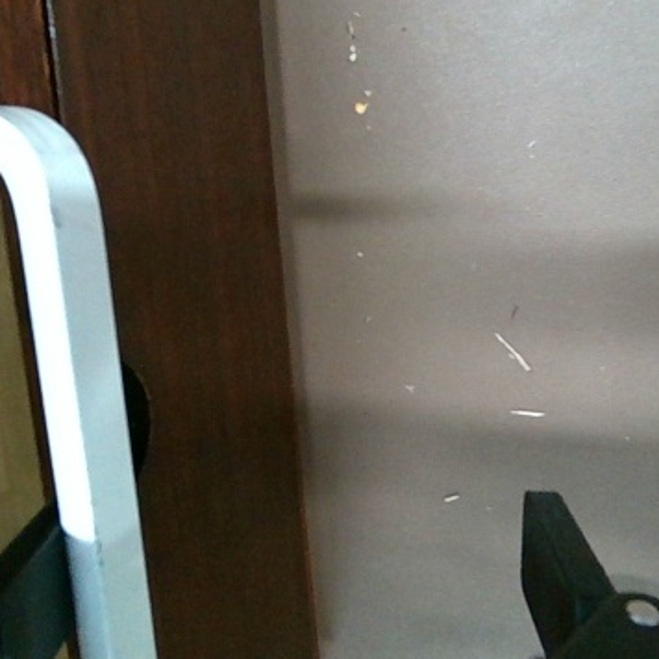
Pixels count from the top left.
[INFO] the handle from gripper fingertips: 99 millimetres
